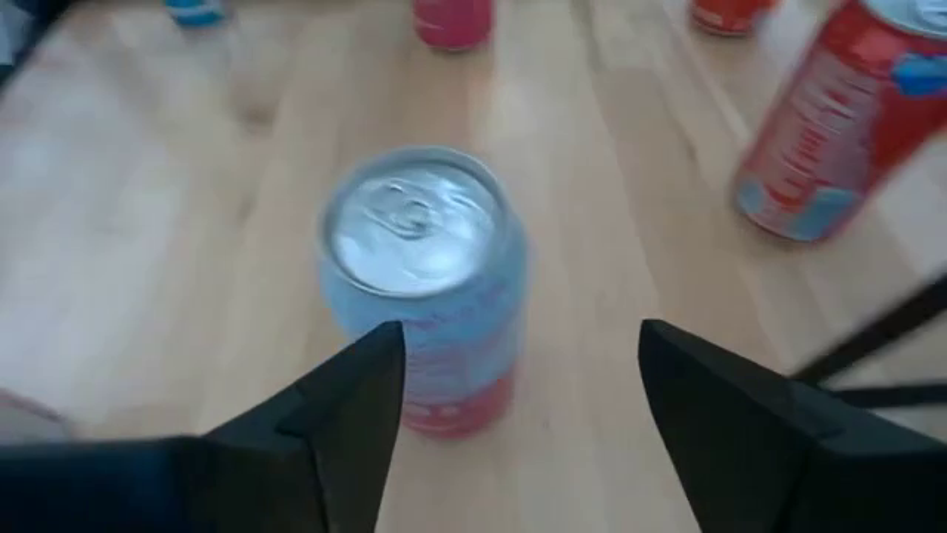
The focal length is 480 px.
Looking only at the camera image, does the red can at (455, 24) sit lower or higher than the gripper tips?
higher

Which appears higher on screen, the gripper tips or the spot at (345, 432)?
the gripper tips

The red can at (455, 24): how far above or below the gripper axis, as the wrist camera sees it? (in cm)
10.0cm up

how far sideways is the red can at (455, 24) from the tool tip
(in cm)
2.4cm to the left

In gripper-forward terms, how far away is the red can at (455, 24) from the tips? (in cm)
30.8cm

